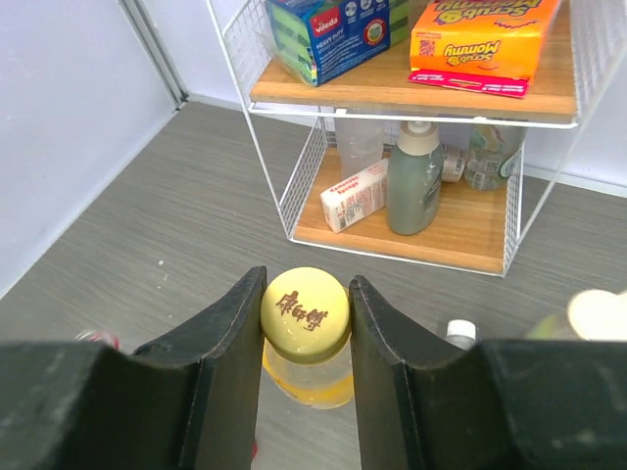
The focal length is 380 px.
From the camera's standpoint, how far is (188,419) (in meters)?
0.059

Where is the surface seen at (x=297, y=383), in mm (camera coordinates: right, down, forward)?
(-7, 60, 154)

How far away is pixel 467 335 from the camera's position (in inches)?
16.36

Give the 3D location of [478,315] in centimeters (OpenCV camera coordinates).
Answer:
(20.2, 10.0, 47.1)

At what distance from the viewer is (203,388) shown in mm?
63

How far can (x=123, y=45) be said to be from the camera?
2.396ft

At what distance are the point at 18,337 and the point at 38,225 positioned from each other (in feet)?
0.739

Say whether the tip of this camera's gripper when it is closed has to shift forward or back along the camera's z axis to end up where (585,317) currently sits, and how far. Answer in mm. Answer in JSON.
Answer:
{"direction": "forward", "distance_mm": 127}

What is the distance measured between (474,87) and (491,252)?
9.81 inches

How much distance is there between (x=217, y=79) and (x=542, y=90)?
0.645m

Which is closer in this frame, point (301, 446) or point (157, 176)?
point (301, 446)

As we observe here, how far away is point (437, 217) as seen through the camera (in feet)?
1.787

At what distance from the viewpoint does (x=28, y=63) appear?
603 millimetres

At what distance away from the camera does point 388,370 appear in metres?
0.067

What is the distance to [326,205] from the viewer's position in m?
0.512

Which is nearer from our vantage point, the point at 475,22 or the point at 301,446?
the point at 475,22

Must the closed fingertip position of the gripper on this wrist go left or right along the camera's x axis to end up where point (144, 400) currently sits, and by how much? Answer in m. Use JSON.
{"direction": "left", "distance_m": 0.019}

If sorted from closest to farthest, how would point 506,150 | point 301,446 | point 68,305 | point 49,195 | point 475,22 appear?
point 475,22 → point 301,446 → point 506,150 → point 68,305 → point 49,195

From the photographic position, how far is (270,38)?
1.222ft

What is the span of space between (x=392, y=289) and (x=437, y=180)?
5.98 inches

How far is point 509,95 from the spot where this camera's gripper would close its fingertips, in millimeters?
269

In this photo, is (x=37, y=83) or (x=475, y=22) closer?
(x=475, y=22)

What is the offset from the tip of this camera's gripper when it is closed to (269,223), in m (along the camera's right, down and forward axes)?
(-0.068, -0.035, 0.454)

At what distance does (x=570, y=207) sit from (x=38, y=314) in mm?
797

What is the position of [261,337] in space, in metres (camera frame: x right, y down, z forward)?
(-0.017, 0.033, 0.123)

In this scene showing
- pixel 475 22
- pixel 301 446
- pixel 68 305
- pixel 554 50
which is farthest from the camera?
pixel 68 305

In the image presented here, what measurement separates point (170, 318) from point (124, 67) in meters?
0.522
